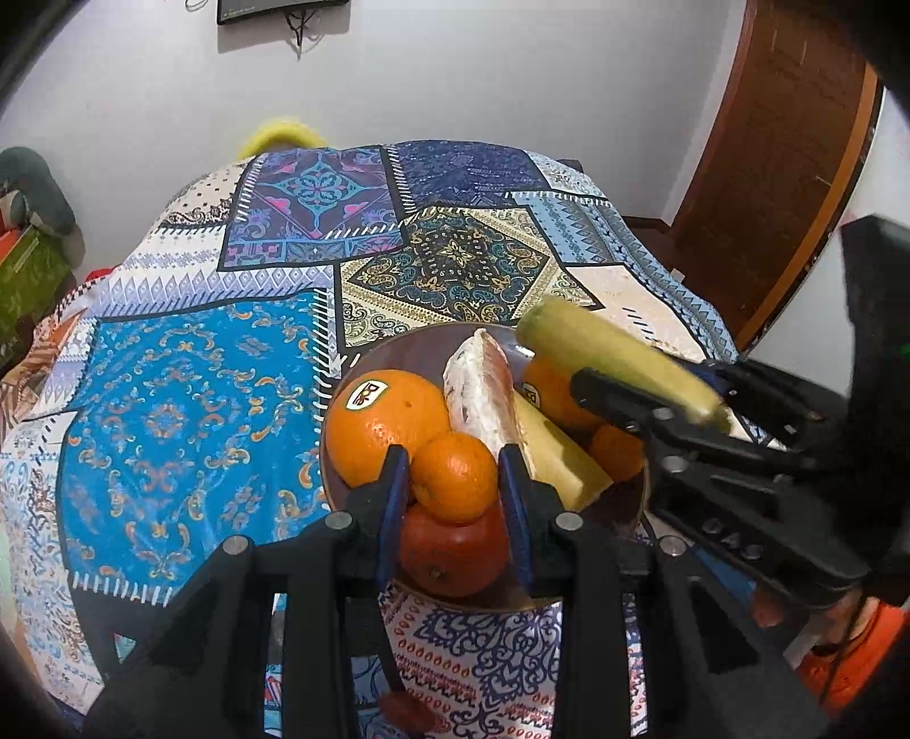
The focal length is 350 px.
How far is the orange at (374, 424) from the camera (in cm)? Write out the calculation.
Actual size: about 6.0 cm
Endpoints: (327, 451), (438, 388)
Size in the image = sqrt((438 - 327)^2 + (451 - 388)^2) = 128 px
Distance = focal length * actual size / size in the image = 350 * 6.0 / 128 = 16.4 cm
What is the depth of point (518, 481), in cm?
9.7
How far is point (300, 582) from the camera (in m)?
0.055
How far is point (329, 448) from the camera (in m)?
0.151
